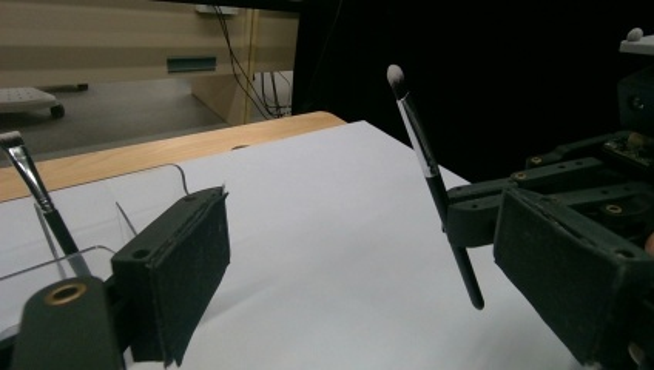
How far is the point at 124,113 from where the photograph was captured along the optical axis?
5.573ft

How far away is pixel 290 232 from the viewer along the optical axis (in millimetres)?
362

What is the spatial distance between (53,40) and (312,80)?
3.029ft

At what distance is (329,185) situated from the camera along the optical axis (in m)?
0.449

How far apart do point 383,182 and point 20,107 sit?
1692mm

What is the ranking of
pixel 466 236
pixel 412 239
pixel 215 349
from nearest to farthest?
pixel 466 236 < pixel 215 349 < pixel 412 239

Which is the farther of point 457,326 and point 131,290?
point 457,326

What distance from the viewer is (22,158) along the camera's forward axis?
7.26 inches

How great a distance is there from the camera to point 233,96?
174.2cm

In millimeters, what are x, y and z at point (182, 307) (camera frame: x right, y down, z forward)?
(-31, 27, 72)

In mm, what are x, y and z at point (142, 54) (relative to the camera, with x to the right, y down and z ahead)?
(-712, -502, 1280)

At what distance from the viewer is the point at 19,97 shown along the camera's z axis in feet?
4.641

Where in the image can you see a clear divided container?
[70,232]

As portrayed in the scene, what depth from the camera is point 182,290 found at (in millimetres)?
72

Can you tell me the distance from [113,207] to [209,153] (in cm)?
26.7

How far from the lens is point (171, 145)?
0.487m

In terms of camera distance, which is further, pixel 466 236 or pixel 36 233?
pixel 36 233

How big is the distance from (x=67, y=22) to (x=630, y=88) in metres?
1.437
